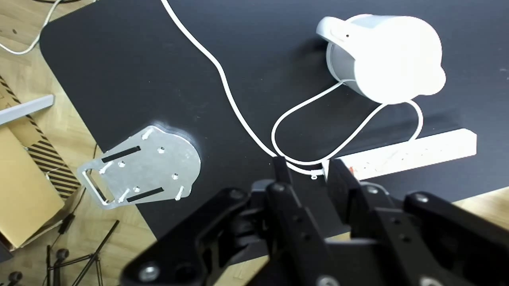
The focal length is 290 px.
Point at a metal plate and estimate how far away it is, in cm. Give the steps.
Location: (155, 162)
Edges: (123, 141), (159, 201)
Apparent size = √((159 - 123)² + (201 - 141)²) = 70 px
Real size ≈ 16.5 cm
Depth = focal length · real size / apparent size = 290 · 16.5 / 70 = 68.4 cm
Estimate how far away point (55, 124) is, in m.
1.45
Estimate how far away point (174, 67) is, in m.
0.60
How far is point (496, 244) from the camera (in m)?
0.09
